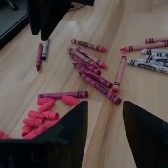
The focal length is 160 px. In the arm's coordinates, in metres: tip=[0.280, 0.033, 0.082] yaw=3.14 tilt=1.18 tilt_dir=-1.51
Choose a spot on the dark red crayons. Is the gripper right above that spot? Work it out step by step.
Dark red crayons: pixel (91, 72)
Where the gripper would land: (116, 159)
Error right in the picture ≈ -0.025 m
Error up in the picture ≈ 0.132 m
Picture right, in the arm's axes = (cos(yaw), sin(yaw)) = (cos(3.14), sin(3.14)) = (-1.000, 0.002)
Picture up, in the arm's axes = (-sin(yaw), cos(yaw)) = (-0.002, -1.000)
Move = error right × picture right + error up × picture up = -0.025 × (-1.000, 0.002) + 0.132 × (-0.002, -1.000) = (0.025, -0.132) m
Goal = tip + move = (0.280, 0.033) + (0.025, -0.132) = (0.305, -0.099) m
Length of the move = √(0.025² + (-0.132)²) = 0.134 m
Lined up (within 0.02 m)? 0.134 ≥ 0.02, so no
